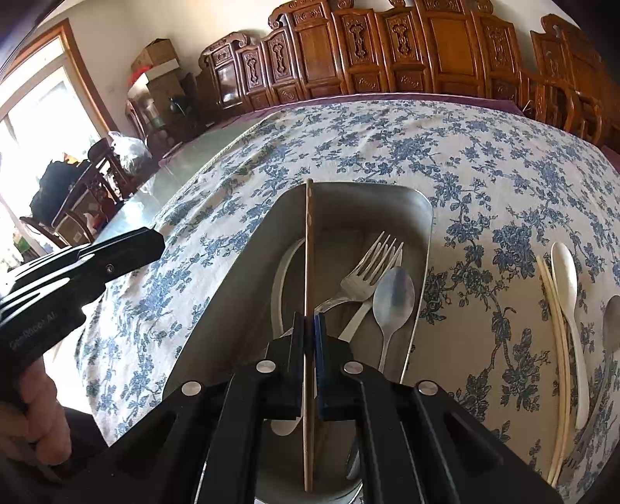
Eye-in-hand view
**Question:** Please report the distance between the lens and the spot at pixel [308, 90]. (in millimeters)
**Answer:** 1094 mm

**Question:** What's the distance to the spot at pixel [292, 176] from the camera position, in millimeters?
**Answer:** 323 mm

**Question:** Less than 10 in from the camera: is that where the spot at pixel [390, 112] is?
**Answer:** no

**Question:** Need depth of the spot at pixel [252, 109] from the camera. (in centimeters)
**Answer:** 132.7 cm

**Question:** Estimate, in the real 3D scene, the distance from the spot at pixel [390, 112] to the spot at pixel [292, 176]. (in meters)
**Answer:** 0.290 m

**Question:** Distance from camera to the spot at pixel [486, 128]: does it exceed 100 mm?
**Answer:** yes

